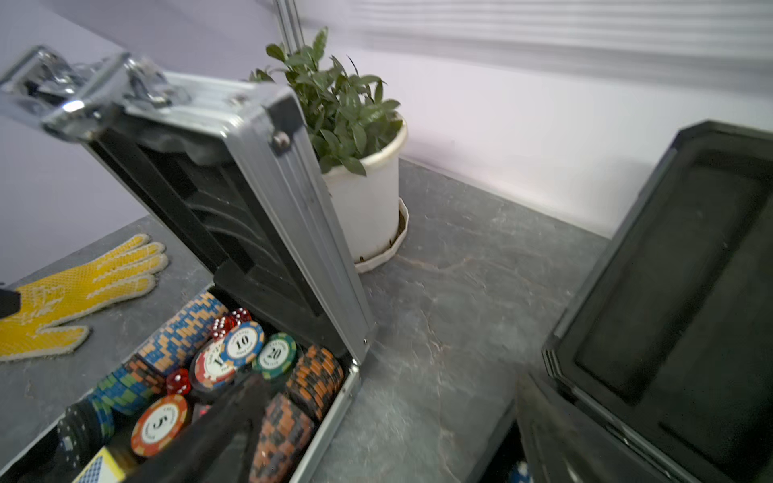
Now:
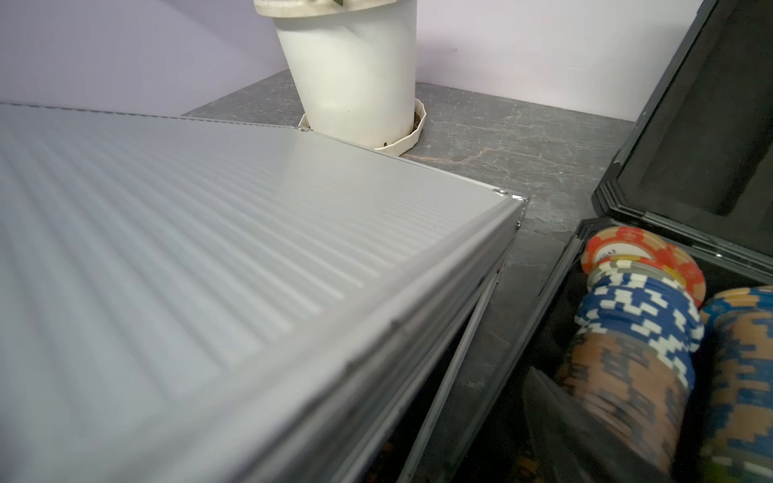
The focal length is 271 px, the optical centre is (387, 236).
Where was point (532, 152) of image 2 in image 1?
[508, 267]
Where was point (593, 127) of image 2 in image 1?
[567, 243]
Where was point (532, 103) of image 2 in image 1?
[517, 206]
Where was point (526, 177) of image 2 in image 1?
[500, 295]
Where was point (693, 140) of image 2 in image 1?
[619, 325]
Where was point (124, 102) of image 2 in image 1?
hidden
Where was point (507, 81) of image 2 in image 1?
[499, 174]
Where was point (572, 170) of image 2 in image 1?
[540, 293]
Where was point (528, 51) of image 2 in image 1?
[517, 153]
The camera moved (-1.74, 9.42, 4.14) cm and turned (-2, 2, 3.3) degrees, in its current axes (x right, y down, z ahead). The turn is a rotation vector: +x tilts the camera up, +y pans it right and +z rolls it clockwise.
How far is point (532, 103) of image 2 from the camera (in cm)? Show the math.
Match in image 1: (517, 206)
Lens distortion: small, but non-square pixels can throw off triangulation
Depth by eye ≈ 34.2 cm
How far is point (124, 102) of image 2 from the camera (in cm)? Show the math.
Match in image 1: hidden, so can't triangulate
Depth by eye ≈ 44.6 cm
